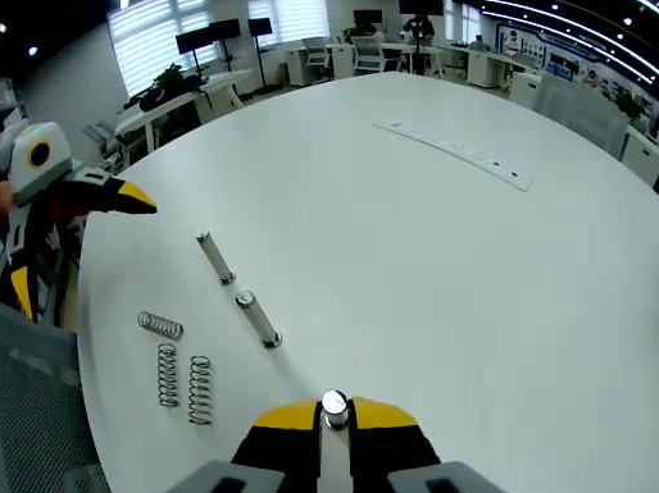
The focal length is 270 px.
depth of the surface at 285,232
In inches, please.
11.1 inches
Of the surface at 277,287 and the surface at 401,60, which sits deeper in the scene?
the surface at 401,60
Which is nearer to us in this shot, the surface at 130,386 or the surface at 207,119?
the surface at 130,386
The surface at 464,374: more than 3 inches from the lens or not? Return a boolean.
true
I want to know how far the surface at 401,356 is from the camera. In inches, please.
6.9 inches
Estimate the true distance between the surface at 464,374 and the surface at 130,386. In inches, please.
11.0 inches
